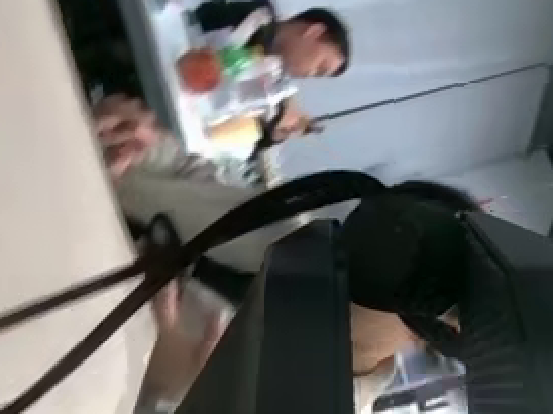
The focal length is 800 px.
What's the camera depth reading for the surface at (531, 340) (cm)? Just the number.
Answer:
7.0
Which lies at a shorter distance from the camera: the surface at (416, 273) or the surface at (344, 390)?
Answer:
surface at (344, 390)
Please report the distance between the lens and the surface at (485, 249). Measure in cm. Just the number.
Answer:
8.8
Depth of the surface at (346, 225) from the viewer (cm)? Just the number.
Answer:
10.4
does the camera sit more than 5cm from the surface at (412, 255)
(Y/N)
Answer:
Y.
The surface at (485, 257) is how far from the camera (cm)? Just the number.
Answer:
8.6
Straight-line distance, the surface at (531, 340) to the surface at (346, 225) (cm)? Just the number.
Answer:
3.8
